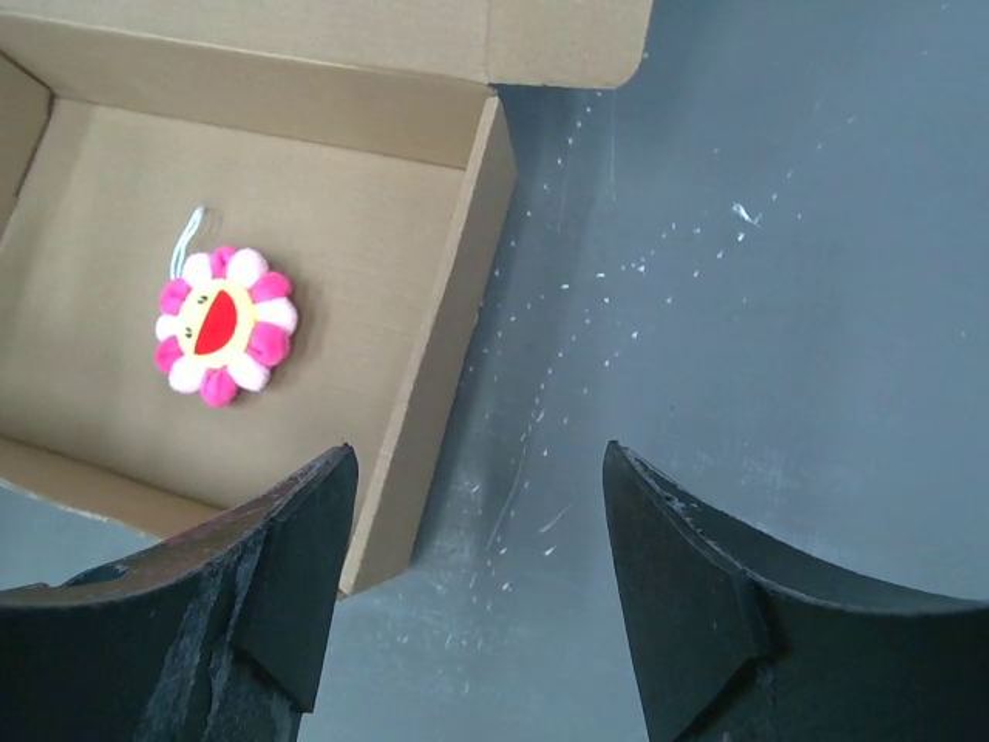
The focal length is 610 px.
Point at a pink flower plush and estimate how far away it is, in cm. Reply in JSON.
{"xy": [227, 320], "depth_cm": 26.2}
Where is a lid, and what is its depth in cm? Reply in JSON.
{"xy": [530, 42], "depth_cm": 19.2}
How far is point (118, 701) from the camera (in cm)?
5.6
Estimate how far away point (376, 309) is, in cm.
27.3
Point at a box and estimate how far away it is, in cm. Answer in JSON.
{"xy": [334, 130], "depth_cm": 27.1}
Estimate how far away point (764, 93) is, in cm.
26.3
